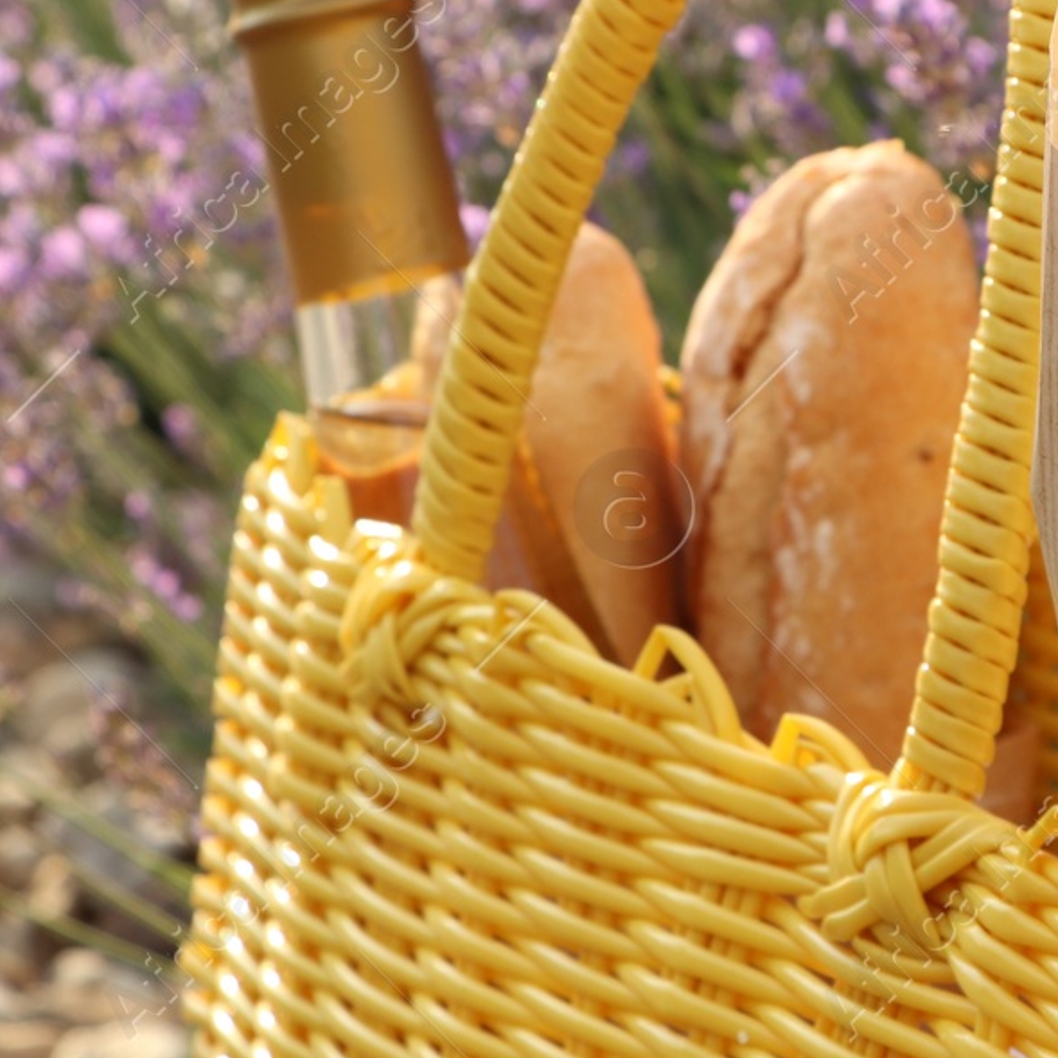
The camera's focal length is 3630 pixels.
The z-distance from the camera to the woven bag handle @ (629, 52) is 28 inches.
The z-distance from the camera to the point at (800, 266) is 31 inches.
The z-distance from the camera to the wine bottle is 31 inches.
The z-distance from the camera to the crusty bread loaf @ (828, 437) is 30 inches.
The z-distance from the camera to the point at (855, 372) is 30 inches.
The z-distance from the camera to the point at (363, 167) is 31 inches.
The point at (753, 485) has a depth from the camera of 31 inches.
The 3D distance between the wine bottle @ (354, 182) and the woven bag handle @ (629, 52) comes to 4 inches.
